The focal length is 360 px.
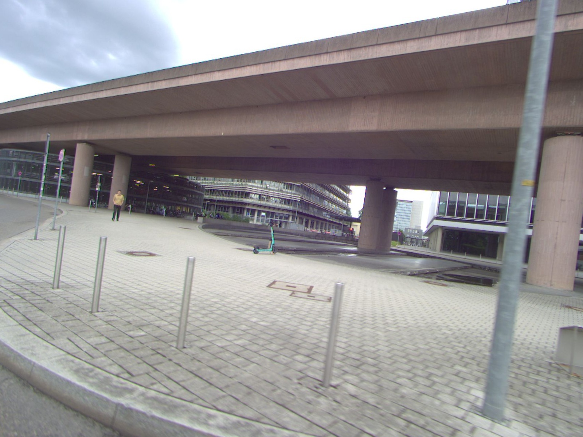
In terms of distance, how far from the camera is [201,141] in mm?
34552

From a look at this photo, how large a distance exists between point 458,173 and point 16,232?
110 feet

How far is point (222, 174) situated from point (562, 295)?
49419 mm

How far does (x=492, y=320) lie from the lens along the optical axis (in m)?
6.98

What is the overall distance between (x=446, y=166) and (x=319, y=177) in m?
16.1

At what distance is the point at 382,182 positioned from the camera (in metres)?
38.8

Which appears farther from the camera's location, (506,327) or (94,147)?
(94,147)

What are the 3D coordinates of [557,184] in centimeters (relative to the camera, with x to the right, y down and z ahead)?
(1306, -162, 1713)

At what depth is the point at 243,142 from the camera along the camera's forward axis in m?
31.8

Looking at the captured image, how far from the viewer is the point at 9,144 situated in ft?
201

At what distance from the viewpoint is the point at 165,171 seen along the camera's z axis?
66.2 meters

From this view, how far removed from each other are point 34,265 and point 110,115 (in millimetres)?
38310

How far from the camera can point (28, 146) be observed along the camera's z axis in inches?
2359

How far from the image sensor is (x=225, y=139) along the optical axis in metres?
31.8

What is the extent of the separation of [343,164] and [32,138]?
4611 cm

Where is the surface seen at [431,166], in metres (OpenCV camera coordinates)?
(13.97, -4.92, 35.31)

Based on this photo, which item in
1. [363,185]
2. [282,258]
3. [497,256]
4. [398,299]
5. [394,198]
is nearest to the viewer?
[398,299]

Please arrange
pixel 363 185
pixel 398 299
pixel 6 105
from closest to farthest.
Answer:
pixel 398 299 < pixel 363 185 < pixel 6 105

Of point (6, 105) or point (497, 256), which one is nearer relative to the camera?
point (6, 105)

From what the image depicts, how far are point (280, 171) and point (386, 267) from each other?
1252 inches

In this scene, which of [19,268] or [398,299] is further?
[398,299]

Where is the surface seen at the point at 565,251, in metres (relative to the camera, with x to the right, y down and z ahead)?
(13.23, 1.55, 16.75)

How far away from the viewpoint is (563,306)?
11055mm
